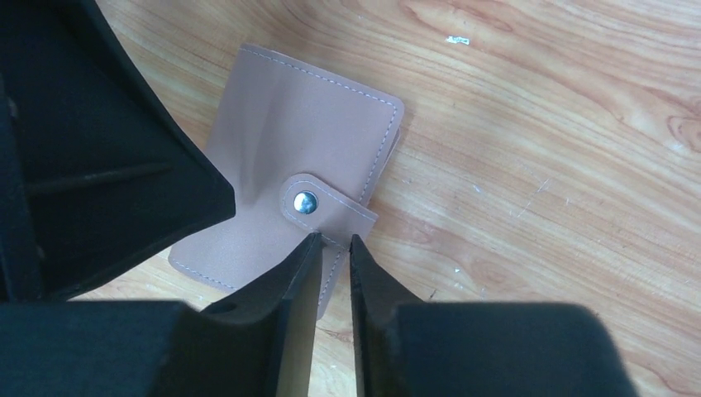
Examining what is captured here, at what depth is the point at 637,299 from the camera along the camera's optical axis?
6.63 inches

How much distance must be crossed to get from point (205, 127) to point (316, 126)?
0.191ft

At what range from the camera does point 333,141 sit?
150 millimetres

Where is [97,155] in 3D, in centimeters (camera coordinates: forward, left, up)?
(8.9, 6.3, 1.0)

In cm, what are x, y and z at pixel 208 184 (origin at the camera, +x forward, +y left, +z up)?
(12.7, 5.0, 0.4)

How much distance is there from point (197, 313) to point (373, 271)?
0.07 m

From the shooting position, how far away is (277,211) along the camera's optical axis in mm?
155

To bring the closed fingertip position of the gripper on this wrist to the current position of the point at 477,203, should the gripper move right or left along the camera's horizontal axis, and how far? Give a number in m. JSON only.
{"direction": "right", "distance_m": 0.067}

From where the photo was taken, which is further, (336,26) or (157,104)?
(336,26)

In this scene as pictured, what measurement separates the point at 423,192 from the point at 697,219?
0.408 ft

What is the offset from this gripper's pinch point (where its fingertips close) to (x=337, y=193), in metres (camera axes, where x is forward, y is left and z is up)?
(0.001, -0.002, 0.021)

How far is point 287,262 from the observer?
0.357 ft

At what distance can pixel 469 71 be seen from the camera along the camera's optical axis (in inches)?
6.16

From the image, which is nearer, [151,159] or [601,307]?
[151,159]

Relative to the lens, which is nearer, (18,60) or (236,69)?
(18,60)

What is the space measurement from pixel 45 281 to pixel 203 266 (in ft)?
0.29

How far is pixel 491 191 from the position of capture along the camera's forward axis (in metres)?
0.17

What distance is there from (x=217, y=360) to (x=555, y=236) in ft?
0.55

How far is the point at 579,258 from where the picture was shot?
0.17 meters

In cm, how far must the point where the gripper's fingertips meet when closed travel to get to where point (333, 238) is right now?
0.5

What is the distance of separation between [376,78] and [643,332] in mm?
177

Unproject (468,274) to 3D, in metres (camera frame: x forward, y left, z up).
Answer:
(0.172, -0.059, -0.038)

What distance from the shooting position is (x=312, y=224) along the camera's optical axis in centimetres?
15.4

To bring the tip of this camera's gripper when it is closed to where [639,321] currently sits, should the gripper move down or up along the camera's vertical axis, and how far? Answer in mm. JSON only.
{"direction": "down", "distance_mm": 41}

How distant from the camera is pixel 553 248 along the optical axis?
167mm

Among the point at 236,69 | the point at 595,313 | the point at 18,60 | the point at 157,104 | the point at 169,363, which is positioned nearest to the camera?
the point at 169,363

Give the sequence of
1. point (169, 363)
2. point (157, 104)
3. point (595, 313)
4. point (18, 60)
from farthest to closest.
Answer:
point (595, 313)
point (157, 104)
point (18, 60)
point (169, 363)
